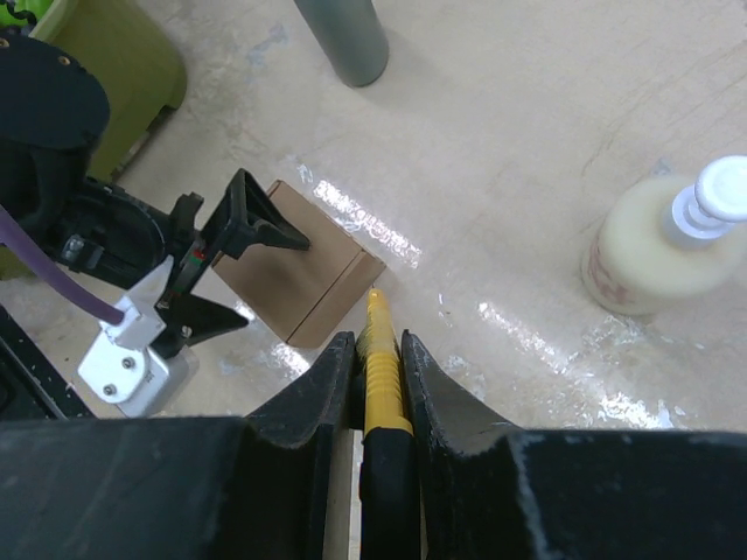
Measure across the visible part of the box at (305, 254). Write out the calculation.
Real size ≈ 10.1 cm
Edges: (256, 313), (333, 222)
Apparent size = √((333 - 256)² + (313 - 222)²) = 119 px
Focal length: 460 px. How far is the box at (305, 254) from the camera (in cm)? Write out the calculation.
Distance from the camera = focal length · real size / apparent size = 460 · 10.1 / 119 = 39.0 cm
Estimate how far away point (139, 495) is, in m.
0.031
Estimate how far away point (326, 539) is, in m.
0.069
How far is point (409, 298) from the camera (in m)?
0.423
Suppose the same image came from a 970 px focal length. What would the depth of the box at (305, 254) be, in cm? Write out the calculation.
Distance from the camera = focal length · real size / apparent size = 970 · 10.1 / 119 = 82.3 cm
